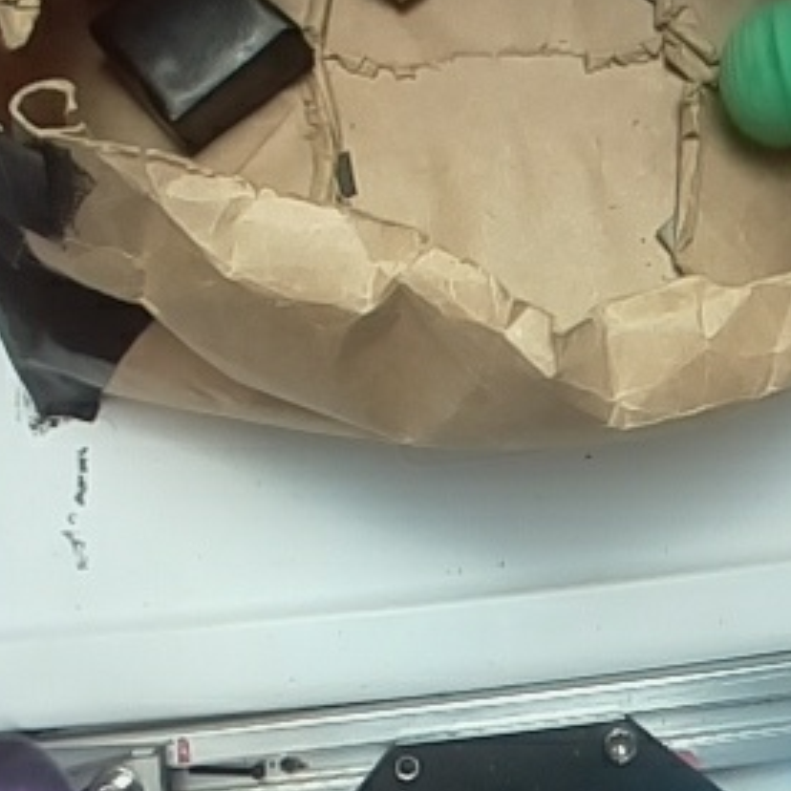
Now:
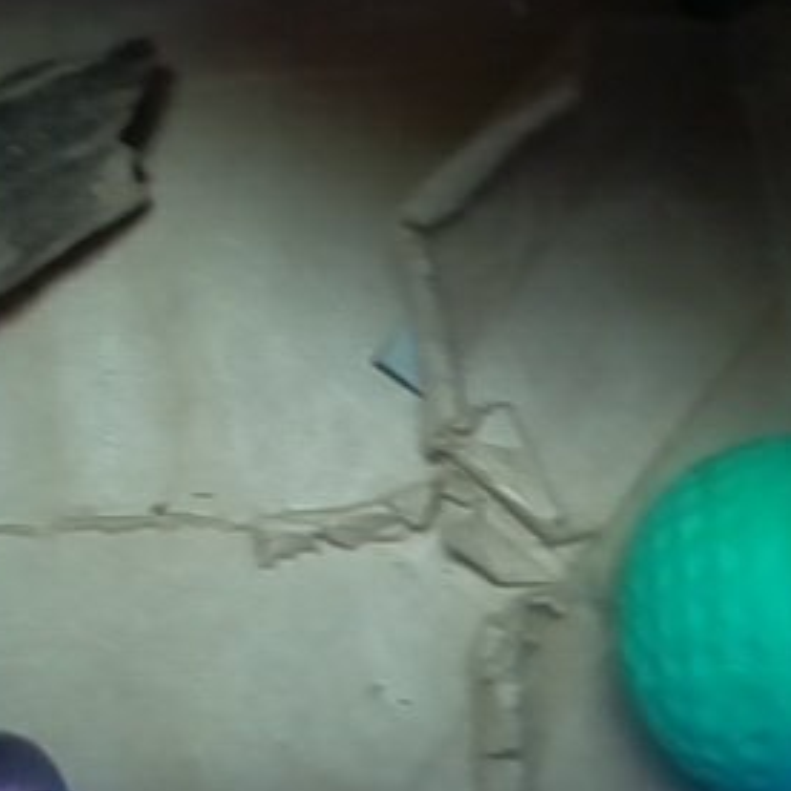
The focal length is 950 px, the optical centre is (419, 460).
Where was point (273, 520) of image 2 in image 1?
[592, 52]
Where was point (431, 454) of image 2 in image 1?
[659, 25]
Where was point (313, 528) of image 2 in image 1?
[610, 56]
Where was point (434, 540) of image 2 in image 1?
[660, 61]
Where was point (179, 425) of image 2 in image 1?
[551, 11]
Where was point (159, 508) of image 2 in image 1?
[544, 46]
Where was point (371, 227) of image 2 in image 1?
out of view
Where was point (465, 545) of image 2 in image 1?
[674, 64]
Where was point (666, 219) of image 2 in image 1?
out of view
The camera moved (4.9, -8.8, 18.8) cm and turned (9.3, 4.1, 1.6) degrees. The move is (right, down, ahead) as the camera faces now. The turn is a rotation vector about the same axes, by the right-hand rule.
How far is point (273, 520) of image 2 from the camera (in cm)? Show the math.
Match in image 1: (592, 52)
Lens distortion: small
Corrected for the turn = (592, 52) rotated by (-9.3, -4.1, -1.6) degrees = (507, 224)
Parallax in y = 224 - 520 = -296 px
Pixels from centre = 224 - 460 = -236 px
Depth = (focal length * move down - pixels from centre * move ahead) / parallax = (950 * (-8.8) - (-236) * 18.8) / (-296) = (-8360 - (-4436.8)) / (-296) = -3923.2 / (-296) = 13.3 cm
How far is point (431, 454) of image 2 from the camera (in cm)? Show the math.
Match in image 1: (659, 25)
Lens distortion: too large to triangulate
Depth: about 12.6 cm
